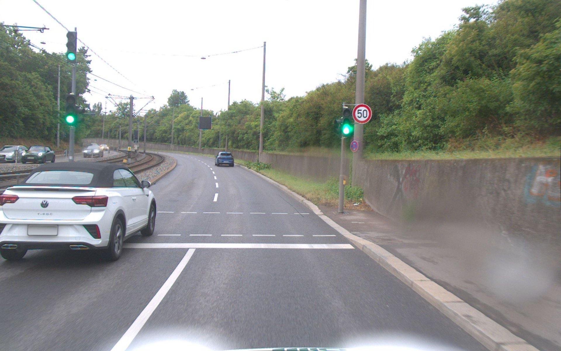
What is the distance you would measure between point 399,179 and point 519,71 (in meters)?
4.71

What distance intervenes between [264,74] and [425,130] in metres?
33.8

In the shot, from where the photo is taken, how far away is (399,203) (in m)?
13.1

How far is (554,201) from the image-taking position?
21.6 ft

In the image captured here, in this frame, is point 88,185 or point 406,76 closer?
point 88,185

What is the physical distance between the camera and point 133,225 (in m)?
8.41

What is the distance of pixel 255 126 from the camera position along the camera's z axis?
4918 centimetres

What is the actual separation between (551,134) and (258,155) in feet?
125

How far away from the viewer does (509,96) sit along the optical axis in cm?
1131

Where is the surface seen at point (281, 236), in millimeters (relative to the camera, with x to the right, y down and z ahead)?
(-85, 1341, 10380)

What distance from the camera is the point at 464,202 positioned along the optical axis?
9.34 m

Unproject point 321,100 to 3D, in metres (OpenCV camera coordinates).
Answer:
(2.02, -3.81, 26.15)

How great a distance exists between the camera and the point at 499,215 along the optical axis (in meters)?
7.99

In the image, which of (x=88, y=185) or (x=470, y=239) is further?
(x=470, y=239)

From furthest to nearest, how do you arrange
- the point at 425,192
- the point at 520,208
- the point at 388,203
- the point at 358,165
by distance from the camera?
the point at 358,165
the point at 388,203
the point at 425,192
the point at 520,208

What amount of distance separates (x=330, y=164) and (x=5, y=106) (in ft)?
147

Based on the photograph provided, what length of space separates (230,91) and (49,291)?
7111 centimetres

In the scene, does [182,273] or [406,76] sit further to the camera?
[406,76]

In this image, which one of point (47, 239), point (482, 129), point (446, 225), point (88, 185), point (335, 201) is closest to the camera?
point (47, 239)

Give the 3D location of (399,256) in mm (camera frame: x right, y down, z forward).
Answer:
(1861, 1301, 7653)

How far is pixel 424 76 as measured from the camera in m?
16.5

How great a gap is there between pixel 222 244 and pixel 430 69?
10.8 meters

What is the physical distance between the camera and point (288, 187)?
2300 centimetres
